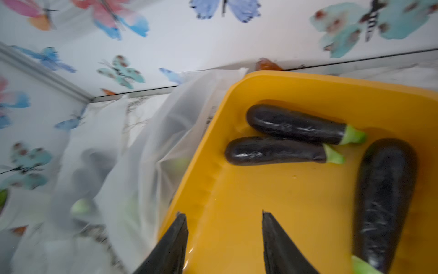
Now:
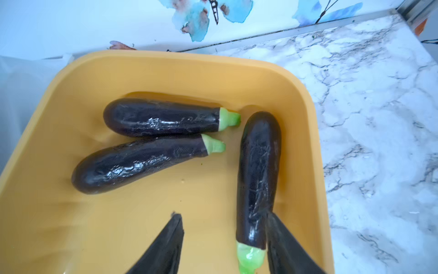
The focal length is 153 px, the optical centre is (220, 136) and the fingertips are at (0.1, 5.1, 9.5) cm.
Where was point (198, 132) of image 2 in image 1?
[319, 141]
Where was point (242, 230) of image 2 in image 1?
[360, 248]
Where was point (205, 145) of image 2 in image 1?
[325, 153]
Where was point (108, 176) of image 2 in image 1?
[249, 156]
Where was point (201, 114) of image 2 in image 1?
[327, 126]
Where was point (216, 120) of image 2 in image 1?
[340, 135]
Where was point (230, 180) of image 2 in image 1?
[345, 192]
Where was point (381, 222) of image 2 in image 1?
out of view
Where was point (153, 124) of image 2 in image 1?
[283, 127]
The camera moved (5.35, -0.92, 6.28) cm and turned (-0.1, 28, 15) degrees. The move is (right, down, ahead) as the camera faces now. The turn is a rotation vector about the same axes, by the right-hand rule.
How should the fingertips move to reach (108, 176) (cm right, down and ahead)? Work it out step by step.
Match in image 1: (249, 156)
Lens distortion: small
Without the rotation = (249, 156) rotated by (0.1, -28, -15) degrees = (178, 158)
Parallax in x = 178 - 108 = 70 px
Pixels from centre = 178 - 220 = -42 px
Depth = (focal length * move right - pixels from centre * move ahead) / parallax = (153 * 5.35 - (-42) * 6.28) / 70 = (818.55 - (-263.76)) / 70 = 1082.31 / 70 = 15.5 cm
Right of the camera: about -11.3 cm
Down from the camera: about 3.8 cm
Offset = (right, down, depth) - fingertips = (-11.3, 3.8, 15.5) - (0.1, 5.1, 9.5) = (-11.4, -1.3, 6.0) cm
Between the fingers? no
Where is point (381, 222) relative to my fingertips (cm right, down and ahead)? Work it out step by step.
Match in image 1: out of view, so can't triangulate
Estimated depth: about 16.9 cm
Right of the camera: about 17.9 cm
Down from the camera: about 8.9 cm
Offset = (right, down, depth) - fingertips = (17.9, 8.9, 16.9) - (0.1, 5.1, 9.5) = (17.8, 3.8, 7.4) cm
Between the fingers? no
